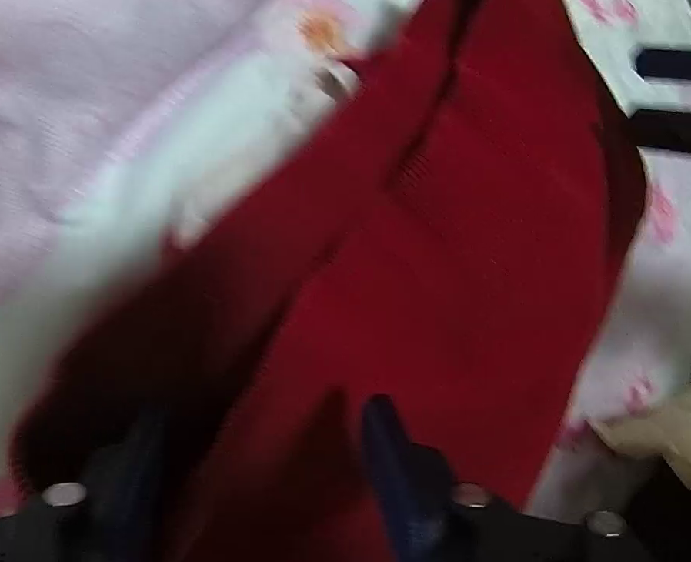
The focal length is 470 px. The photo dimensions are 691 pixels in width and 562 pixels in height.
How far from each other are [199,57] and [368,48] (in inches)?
3.14

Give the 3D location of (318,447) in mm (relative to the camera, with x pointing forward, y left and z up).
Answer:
(120, 6, -44)

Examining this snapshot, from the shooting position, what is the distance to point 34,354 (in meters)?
0.129

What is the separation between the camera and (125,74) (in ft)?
0.462

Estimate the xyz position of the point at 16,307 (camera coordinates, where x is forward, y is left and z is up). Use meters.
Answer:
(0.126, 0.106, -0.009)

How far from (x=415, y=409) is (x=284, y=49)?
147 millimetres

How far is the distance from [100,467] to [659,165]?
50.7cm

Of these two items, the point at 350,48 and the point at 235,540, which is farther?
the point at 350,48

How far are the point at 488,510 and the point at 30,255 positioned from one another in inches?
5.82

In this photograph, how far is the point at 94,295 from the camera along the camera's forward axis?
0.138 metres

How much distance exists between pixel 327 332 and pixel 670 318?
419 mm

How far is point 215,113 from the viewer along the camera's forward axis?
0.161 metres

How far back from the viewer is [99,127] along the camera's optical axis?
0.142 meters

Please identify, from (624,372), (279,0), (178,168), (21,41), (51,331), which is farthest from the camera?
(624,372)

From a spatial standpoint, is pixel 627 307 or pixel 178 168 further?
pixel 627 307

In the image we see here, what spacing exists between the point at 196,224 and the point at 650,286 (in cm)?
39.9

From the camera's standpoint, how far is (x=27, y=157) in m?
0.126

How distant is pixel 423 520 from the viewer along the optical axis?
0.073m

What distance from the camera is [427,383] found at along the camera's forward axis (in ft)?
0.449

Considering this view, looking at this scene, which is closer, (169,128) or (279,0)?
(169,128)

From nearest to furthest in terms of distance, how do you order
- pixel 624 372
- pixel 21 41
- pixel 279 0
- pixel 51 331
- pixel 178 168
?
pixel 21 41, pixel 51 331, pixel 178 168, pixel 279 0, pixel 624 372

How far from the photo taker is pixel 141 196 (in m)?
0.148

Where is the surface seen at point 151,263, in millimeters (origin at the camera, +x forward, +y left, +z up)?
(147, 64, 6)
